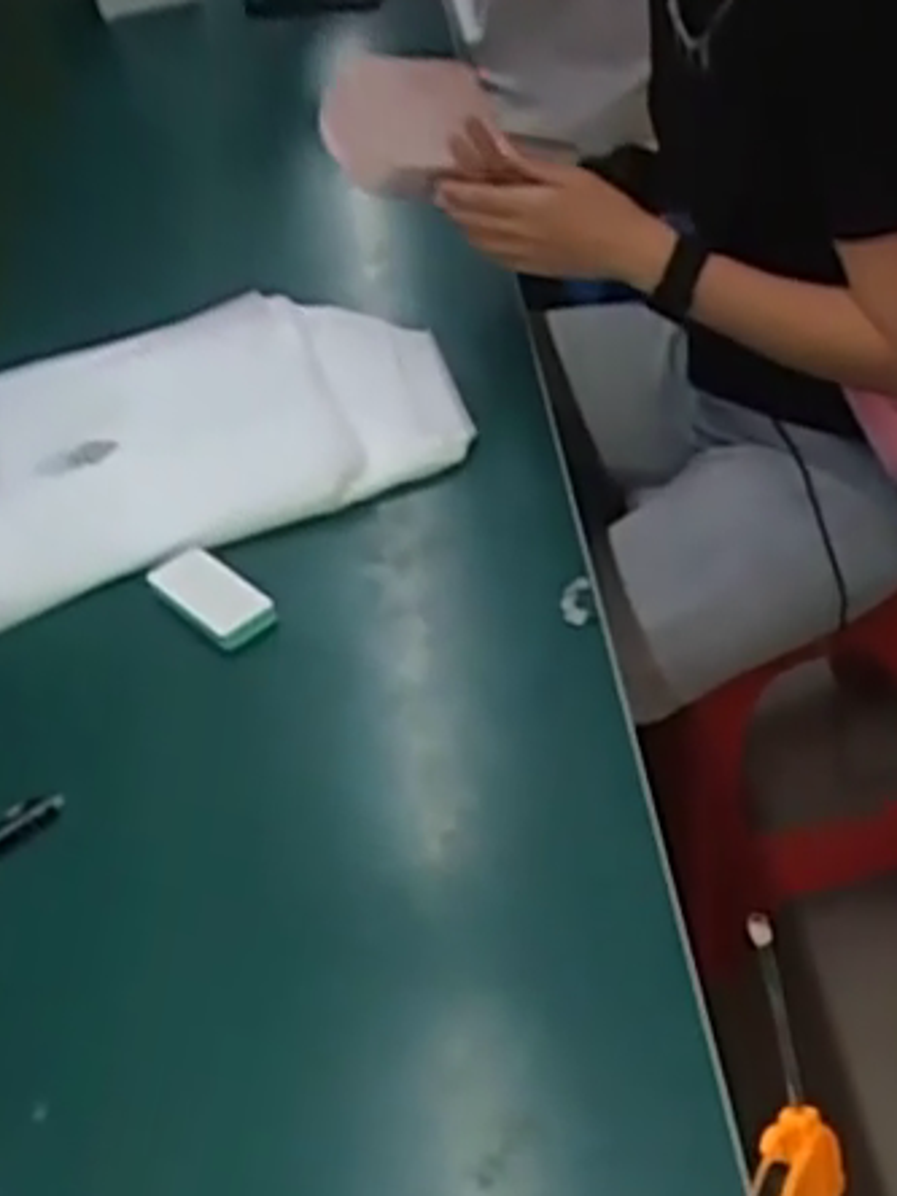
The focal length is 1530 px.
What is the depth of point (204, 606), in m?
0.997
